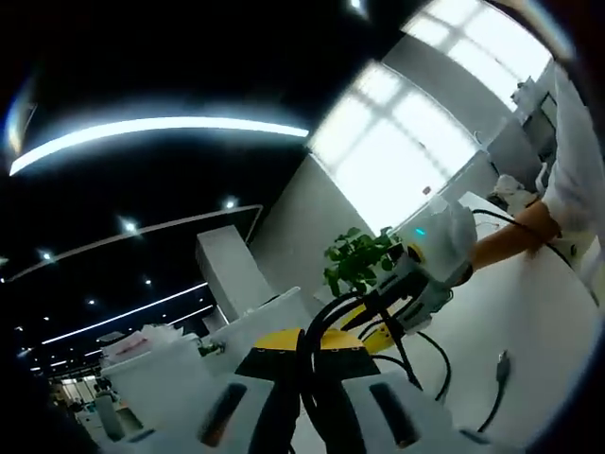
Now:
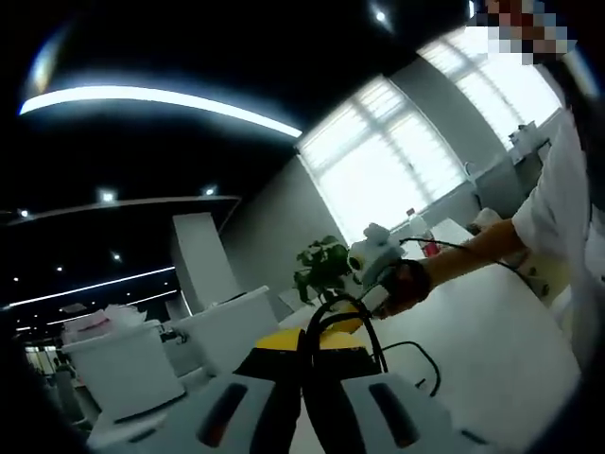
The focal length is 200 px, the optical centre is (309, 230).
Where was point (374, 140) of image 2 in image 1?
[382, 125]
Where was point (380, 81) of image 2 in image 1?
[374, 67]
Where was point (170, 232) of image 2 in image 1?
[197, 250]
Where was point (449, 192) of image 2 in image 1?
[465, 165]
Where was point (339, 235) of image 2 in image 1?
[364, 225]
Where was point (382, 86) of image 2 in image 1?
[377, 71]
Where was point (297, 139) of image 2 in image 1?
[305, 138]
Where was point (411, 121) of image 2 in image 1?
[413, 100]
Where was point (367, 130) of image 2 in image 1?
[372, 116]
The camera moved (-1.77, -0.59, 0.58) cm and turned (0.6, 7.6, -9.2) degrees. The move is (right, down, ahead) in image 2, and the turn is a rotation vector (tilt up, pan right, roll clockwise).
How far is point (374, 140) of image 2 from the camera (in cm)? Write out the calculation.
Match in image 1: (382, 125)
Lens distortion: too large to triangulate
Depth ≈ 229.2 cm
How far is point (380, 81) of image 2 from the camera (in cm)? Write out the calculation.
Match in image 1: (374, 67)
Lens distortion: too large to triangulate
Depth ≈ 206.3 cm
